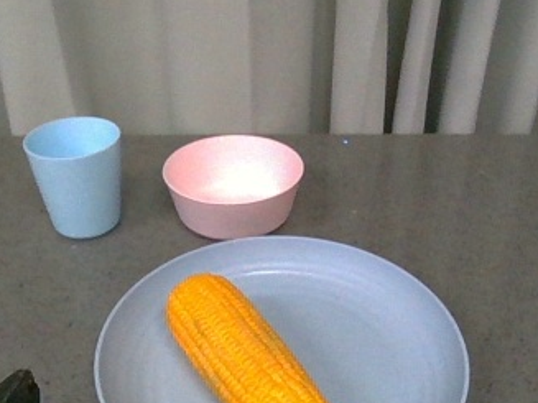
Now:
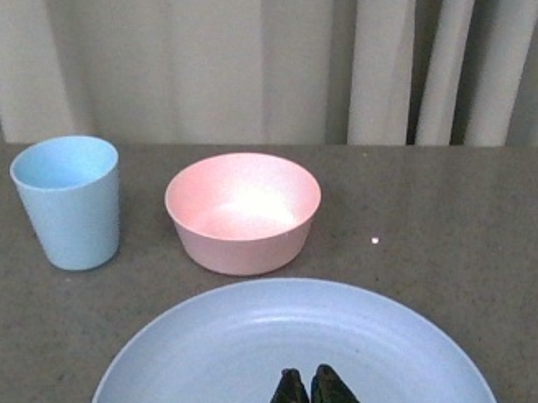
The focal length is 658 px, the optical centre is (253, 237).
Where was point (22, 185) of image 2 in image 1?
[33, 155]
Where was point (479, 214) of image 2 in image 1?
[450, 189]
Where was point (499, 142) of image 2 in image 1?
[469, 129]
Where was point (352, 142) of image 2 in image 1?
[334, 131]
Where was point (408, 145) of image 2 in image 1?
[386, 133]
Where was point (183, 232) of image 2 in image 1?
[178, 199]
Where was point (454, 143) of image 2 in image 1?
[428, 131]
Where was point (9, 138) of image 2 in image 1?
[15, 131]
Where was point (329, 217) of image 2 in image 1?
[313, 193]
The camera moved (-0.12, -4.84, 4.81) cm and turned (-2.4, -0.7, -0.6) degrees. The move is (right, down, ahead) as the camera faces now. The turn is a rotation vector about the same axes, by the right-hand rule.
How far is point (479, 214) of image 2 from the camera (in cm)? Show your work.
In image 1: (450, 189)
Lens distortion: small
With the camera's turn undone = (450, 189) rotated by (2.4, 0.7, 0.6) degrees = (460, 163)
Disparity in y = 163 - 214 = -51 px
Pixels from centre = 163 - 237 = -74 px
Depth = (focal length * move down - pixels from centre * move ahead) / disparity = (658 * (-4.84) - (-74) * 4.81) / (-51) = (-3184.72 - (-355.94)) / (-51) = -2828.78 / (-51) = 55.5 cm
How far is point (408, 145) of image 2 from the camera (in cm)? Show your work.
In image 1: (386, 133)
Lens distortion: small
With the camera's turn undone = (386, 133) rotated by (2.4, 0.7, 0.6) degrees = (397, 106)
Disparity in y = 106 - 145 = -39 px
Pixels from centre = 106 - 237 = -131 px
Depth = (focal length * move down - pixels from centre * move ahead) / disparity = (658 * (-4.84) - (-131) * 4.81) / (-39) = (-3184.72 - (-630.11)) / (-39) = -2554.61 / (-39) = 65.5 cm
